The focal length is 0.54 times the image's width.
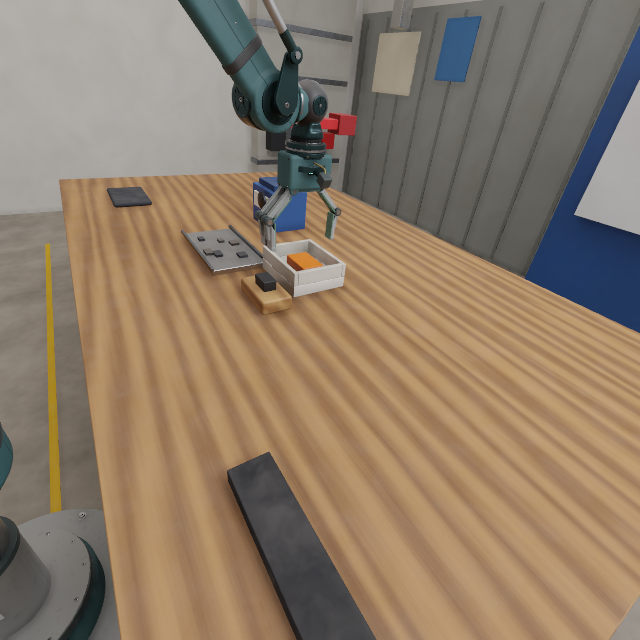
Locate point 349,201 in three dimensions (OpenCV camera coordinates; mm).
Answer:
(135, -544, 1637)

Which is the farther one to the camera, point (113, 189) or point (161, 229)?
point (113, 189)

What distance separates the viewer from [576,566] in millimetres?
418

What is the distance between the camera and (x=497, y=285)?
1.034 m

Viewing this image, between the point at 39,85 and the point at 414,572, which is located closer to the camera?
the point at 414,572

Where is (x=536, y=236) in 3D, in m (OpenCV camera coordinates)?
(1.780, -0.687, 2.933)

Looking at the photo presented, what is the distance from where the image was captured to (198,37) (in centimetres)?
328.3

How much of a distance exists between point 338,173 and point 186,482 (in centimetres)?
489.4

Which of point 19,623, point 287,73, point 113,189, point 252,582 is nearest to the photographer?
point 252,582

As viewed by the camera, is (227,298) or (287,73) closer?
(287,73)

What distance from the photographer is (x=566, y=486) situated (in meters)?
0.506

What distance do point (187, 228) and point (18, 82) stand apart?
118.07 inches

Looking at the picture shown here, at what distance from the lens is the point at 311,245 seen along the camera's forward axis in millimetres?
1013

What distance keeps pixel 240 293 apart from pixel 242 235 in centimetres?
38.3

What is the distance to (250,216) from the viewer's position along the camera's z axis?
1342mm

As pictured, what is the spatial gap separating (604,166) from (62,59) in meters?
3.852

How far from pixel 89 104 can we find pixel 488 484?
4051 millimetres

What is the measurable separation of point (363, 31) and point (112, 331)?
15.388ft

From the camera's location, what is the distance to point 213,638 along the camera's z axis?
33.7cm

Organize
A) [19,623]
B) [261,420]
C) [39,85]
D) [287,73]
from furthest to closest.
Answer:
[39,85]
[19,623]
[287,73]
[261,420]

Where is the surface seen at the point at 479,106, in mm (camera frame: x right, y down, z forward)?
(1377, -1843, 3079)

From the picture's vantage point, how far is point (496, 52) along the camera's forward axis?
9.394 feet

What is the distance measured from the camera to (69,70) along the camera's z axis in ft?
9.666
